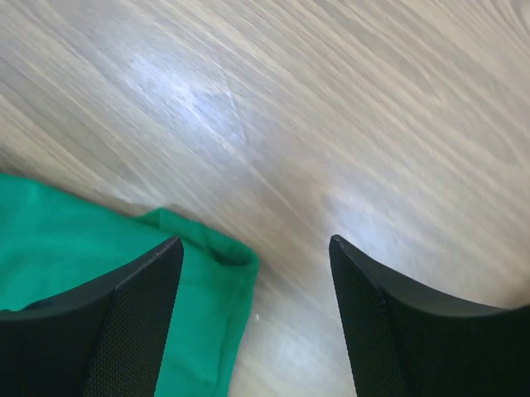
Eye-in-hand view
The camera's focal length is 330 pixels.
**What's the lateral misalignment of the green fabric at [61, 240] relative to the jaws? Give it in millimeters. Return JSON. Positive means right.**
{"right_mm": -124}

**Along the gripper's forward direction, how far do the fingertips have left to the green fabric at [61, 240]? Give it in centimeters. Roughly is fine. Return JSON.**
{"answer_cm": 3}

